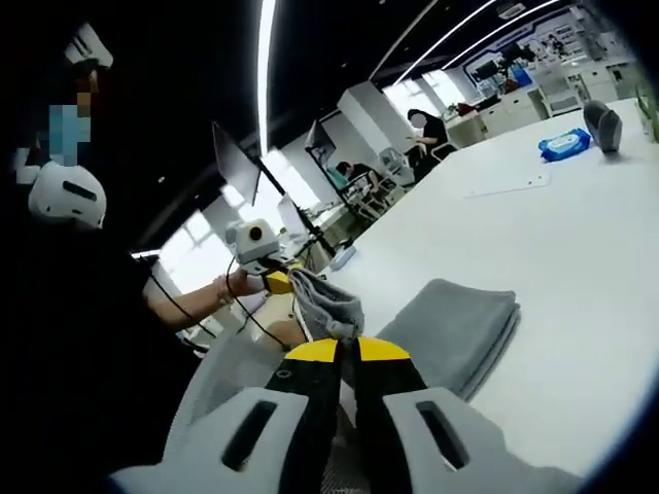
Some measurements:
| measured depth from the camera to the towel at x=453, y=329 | 0.8 ft |
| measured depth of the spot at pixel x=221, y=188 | 14.7 ft |
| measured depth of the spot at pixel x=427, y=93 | 16.7 ft |
